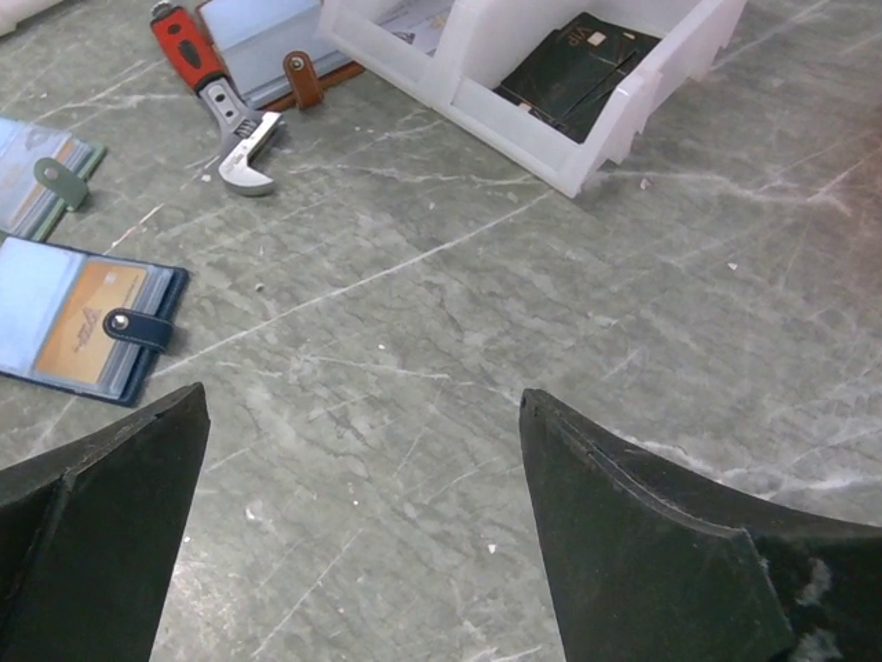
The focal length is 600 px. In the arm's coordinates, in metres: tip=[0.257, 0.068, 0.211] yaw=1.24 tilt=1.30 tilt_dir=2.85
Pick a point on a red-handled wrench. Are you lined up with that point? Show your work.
Red-handled wrench: at (248, 127)
Spot straight below the gripper: (437, 513)
Gap right in the picture ~ -0.130 m
Gap up in the picture ~ 0.283 m
Picture right, in the arm's axes = (cos(yaw), sin(yaw)) = (cos(1.24), sin(1.24)) = (0.325, 0.946)
Picture up, in the arm's axes = (-sin(yaw), cos(yaw)) = (-0.946, 0.325)
Move = gap right * picture right + gap up * picture up = -0.130 * (0.325, 0.946) + 0.283 * (-0.946, 0.325) = (-0.310, -0.031) m
Goal = tip + move = (0.257, 0.068) + (-0.310, -0.031) = (-0.053, 0.037) m
Length of the move = sqrt((-0.310)**2 + (-0.031)**2) = 0.312 m
Lined up (within 0.02 m)? 0.312 >= 0.02, so no
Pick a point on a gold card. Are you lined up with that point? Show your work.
Gold card: at (77, 348)
Spot straight below the gripper: (437, 513)
Gap right in the picture ~ -0.234 m
Gap up in the picture ~ 0.109 m
Picture right, in the arm's axes = (cos(yaw), sin(yaw)) = (cos(1.24), sin(1.24)) = (0.325, 0.946)
Picture up, in the arm's axes = (-sin(yaw), cos(yaw)) = (-0.946, 0.325)
Move = gap right * picture right + gap up * picture up = -0.234 * (0.325, 0.946) + 0.109 * (-0.946, 0.325) = (-0.179, -0.186) m
Goal = tip + move = (0.257, 0.068) + (-0.179, -0.186) = (0.078, -0.118) m
Length of the move = sqrt((-0.179)**2 + (-0.186)**2) = 0.258 m
Lined up (within 0.02 m)? 0.258 >= 0.02, so no
